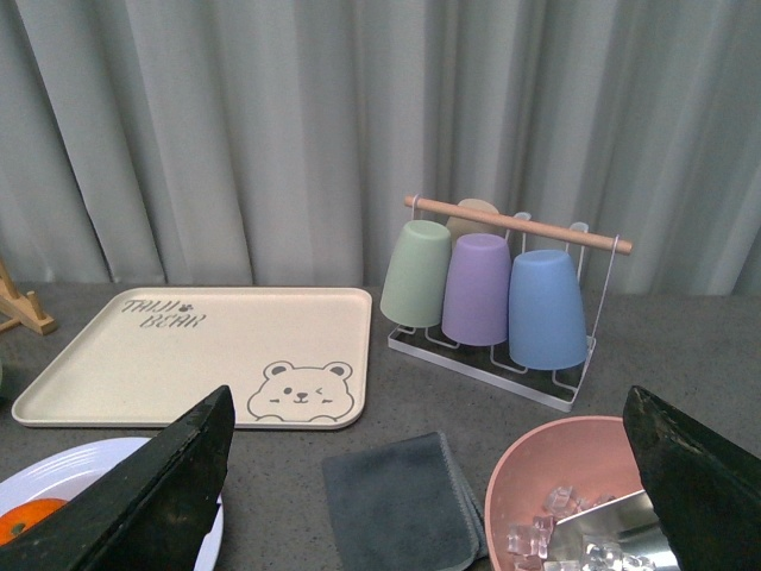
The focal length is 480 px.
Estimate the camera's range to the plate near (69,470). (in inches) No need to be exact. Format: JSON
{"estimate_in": 16}

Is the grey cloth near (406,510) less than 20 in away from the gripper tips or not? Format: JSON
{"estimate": true}

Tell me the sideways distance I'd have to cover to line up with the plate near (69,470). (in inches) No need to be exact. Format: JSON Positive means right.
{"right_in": -11}

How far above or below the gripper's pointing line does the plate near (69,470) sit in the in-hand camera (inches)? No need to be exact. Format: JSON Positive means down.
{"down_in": 11}

